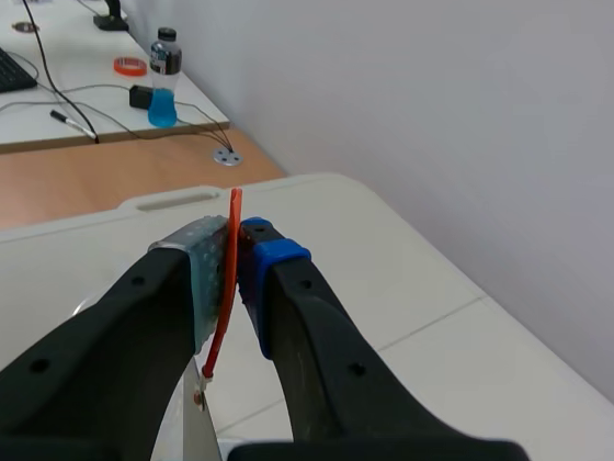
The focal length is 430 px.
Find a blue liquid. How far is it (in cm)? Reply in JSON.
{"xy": [161, 112], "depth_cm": 103.6}
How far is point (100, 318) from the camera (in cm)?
7.5
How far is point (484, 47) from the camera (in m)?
0.58
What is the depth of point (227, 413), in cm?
33.7
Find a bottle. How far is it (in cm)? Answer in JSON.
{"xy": [166, 54], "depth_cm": 93.3}
